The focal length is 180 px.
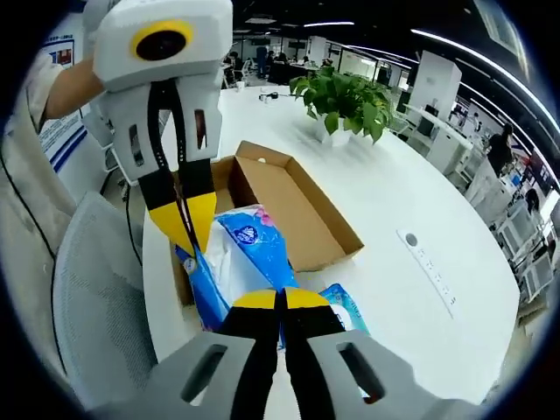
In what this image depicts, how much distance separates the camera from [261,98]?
1.03m

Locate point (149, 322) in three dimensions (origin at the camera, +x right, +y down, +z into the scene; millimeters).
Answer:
(-230, 203, 212)

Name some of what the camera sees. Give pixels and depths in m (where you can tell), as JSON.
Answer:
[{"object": "potted plant", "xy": [341, 96], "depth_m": 0.469}, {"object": "grey mesh chair", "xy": [96, 297]}, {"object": "power strip", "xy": [433, 267], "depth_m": 0.321}, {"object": "brown shoe box", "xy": [302, 214], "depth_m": 0.355}, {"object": "pack", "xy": [346, 308], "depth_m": 0.238}]

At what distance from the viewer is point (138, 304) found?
0.798 feet

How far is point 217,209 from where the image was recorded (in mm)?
398

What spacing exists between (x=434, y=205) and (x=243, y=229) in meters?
0.65

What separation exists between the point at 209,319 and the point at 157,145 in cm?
12.1

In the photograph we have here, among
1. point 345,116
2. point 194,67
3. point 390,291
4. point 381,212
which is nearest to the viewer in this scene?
point 194,67

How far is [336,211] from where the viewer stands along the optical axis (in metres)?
0.36

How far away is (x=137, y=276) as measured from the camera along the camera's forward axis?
0.915 feet

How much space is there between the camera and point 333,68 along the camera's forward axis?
47.7 cm

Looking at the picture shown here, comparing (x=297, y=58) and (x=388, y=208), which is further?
(x=297, y=58)

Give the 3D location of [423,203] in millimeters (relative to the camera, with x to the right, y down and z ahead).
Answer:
(469, -11, 478)

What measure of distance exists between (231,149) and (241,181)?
0.27 m

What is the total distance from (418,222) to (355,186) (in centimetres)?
22.0

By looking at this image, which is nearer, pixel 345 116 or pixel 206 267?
pixel 206 267

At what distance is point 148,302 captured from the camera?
0.777 feet

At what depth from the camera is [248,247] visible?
13.5 centimetres
